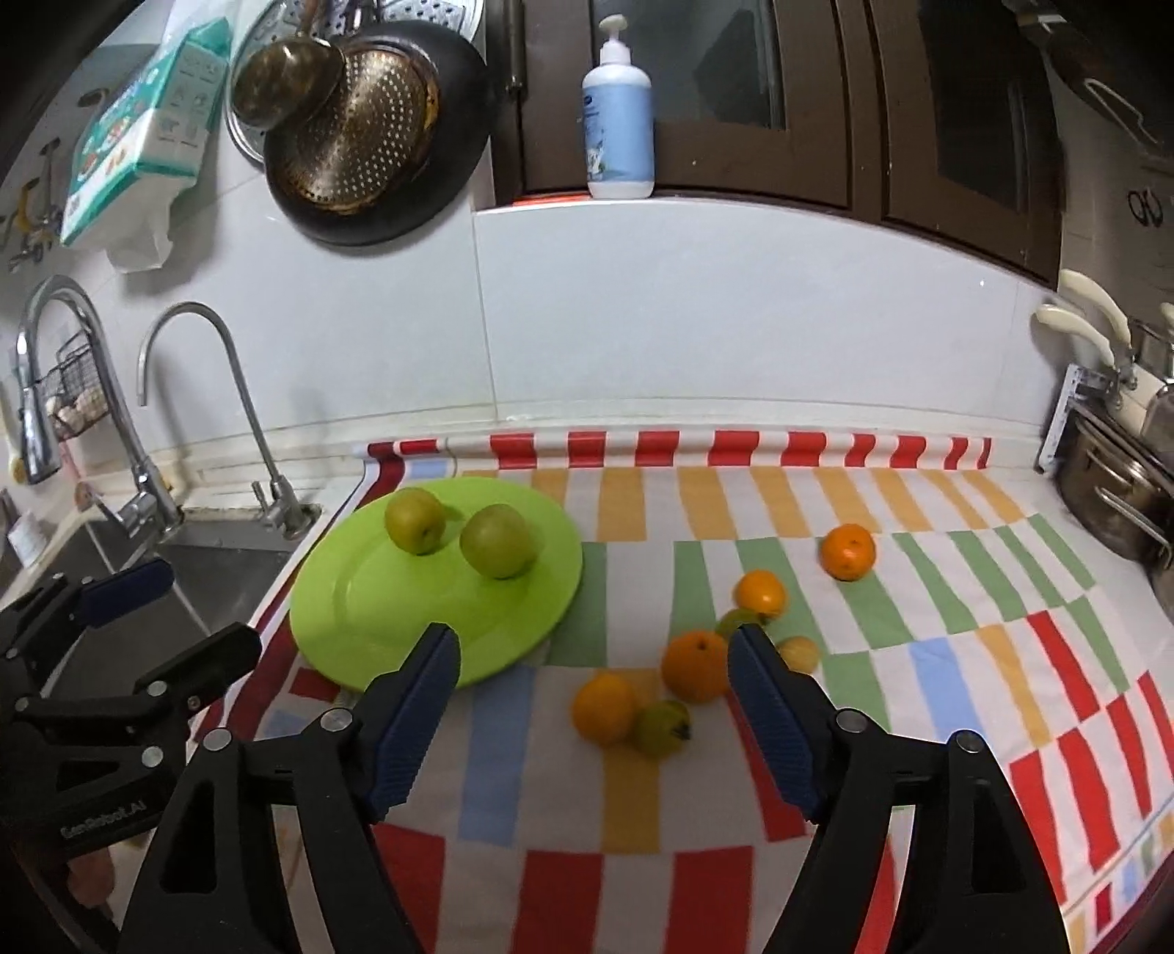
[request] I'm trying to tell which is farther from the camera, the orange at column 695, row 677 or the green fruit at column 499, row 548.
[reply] The green fruit.
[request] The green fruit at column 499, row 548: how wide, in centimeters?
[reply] 4.7 cm.
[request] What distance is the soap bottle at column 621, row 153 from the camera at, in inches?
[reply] 11.5 in.
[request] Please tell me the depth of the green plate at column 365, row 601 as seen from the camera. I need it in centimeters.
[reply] 29.3 cm.
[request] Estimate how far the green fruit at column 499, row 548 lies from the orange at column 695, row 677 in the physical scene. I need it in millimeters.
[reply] 148 mm.
